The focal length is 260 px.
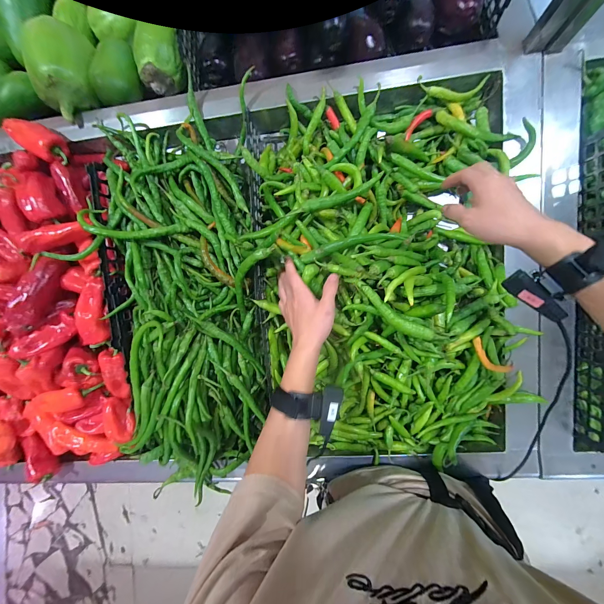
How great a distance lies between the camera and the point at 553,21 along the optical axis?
1.347 feet

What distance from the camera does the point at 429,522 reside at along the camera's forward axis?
1.129 feet

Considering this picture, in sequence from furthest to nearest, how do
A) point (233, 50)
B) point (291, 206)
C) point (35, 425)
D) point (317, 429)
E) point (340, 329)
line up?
1. point (35, 425)
2. point (233, 50)
3. point (291, 206)
4. point (340, 329)
5. point (317, 429)

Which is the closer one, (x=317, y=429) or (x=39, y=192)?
(x=317, y=429)

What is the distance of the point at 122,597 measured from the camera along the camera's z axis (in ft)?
4.550

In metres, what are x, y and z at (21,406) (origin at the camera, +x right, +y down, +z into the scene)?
(-0.650, 0.243, 0.613)

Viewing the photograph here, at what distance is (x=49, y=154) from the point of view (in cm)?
50.4

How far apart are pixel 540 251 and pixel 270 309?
1.262 feet

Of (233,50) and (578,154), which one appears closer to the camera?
(578,154)

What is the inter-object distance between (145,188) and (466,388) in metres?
0.724

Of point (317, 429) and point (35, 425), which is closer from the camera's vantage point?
point (317, 429)

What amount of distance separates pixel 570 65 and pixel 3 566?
2969 mm

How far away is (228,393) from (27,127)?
632mm

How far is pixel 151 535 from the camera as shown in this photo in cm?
138.4

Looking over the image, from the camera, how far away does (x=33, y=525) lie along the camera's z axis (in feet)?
4.734

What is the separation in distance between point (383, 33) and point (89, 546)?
2389 millimetres

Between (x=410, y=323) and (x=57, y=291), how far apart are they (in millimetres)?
684

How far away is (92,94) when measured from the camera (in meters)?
0.531

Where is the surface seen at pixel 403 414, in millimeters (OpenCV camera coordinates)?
(208, 230, 540)

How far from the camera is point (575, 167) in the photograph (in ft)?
1.544

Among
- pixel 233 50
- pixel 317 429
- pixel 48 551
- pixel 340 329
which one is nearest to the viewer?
pixel 317 429

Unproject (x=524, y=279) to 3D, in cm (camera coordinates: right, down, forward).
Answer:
(27.1, -2.7, 32.3)

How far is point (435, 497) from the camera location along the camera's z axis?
42.4cm
